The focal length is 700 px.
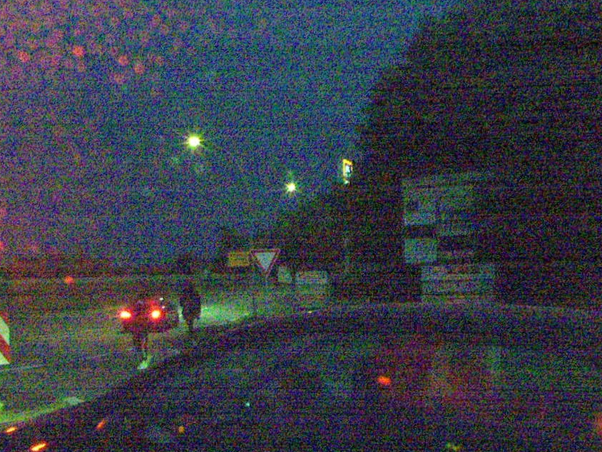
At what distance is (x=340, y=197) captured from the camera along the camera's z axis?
1124 inches

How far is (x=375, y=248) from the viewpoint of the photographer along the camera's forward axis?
26764mm

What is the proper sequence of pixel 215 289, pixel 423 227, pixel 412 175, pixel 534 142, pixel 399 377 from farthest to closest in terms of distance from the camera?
pixel 215 289 → pixel 423 227 → pixel 412 175 → pixel 534 142 → pixel 399 377

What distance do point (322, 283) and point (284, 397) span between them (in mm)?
24391

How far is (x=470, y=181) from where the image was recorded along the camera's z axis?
25.7 metres

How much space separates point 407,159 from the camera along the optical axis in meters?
27.8

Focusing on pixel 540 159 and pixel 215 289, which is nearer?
pixel 540 159

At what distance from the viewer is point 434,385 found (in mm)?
2484

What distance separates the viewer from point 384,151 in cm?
2726

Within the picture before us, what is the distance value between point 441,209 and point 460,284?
2.66m

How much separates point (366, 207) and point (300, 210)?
27.9 m

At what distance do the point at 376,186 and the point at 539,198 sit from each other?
6.15 m

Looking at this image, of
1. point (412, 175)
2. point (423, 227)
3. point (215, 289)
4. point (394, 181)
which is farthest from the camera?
point (215, 289)

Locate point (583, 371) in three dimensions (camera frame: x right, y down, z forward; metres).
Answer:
(0.87, 0.44, 2.28)

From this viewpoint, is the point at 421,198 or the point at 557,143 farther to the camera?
the point at 421,198

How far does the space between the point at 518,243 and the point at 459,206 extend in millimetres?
4341

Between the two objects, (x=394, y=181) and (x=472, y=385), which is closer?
(x=472, y=385)

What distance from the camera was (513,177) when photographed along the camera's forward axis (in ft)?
70.2

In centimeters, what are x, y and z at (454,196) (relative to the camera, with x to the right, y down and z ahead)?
(532, -92, 2589)

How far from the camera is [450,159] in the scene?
86.6ft

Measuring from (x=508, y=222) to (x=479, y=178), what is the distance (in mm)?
3451

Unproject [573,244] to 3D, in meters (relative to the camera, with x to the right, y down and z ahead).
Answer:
(8.02, 0.61, 22.29)

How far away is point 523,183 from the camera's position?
833 inches
